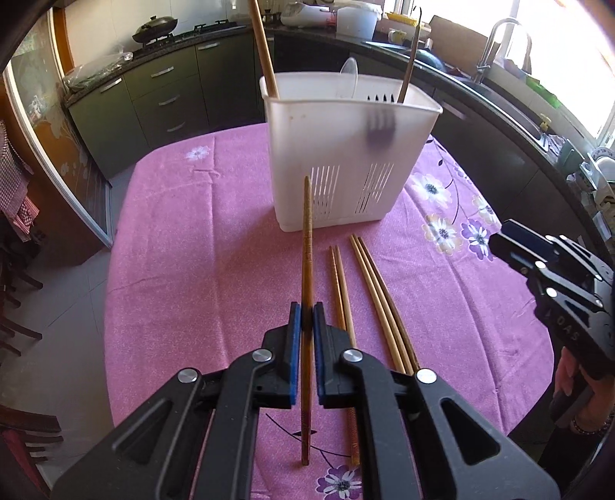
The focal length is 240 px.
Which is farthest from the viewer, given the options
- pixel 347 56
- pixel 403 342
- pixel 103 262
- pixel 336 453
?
pixel 103 262

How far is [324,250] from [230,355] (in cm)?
14.6

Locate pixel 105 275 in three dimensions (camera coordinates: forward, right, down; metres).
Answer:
(0.945, -1.088, 0.125)

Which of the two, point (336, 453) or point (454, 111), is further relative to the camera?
point (454, 111)

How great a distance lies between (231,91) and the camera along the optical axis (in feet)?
4.445

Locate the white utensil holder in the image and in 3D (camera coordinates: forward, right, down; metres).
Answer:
[346,162], at (0.184, 0.034, -0.075)

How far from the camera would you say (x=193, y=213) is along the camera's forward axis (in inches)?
10.88

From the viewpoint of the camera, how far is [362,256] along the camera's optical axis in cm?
25.4

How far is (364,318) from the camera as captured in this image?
221 millimetres

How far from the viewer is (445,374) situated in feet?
0.626

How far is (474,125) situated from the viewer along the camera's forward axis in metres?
0.500

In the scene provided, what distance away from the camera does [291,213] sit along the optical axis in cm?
23.3

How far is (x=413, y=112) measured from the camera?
14.4 cm

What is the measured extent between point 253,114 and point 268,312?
1.867 m

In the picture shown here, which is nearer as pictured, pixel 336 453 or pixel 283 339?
pixel 283 339

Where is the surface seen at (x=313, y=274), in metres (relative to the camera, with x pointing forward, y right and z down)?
(0.243, 0.009, 0.023)

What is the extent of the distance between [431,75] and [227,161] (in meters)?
0.688

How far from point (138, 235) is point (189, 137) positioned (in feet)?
5.203

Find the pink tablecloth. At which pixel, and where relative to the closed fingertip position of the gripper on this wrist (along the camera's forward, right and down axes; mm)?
[192,269], offset (107, -123, -16)
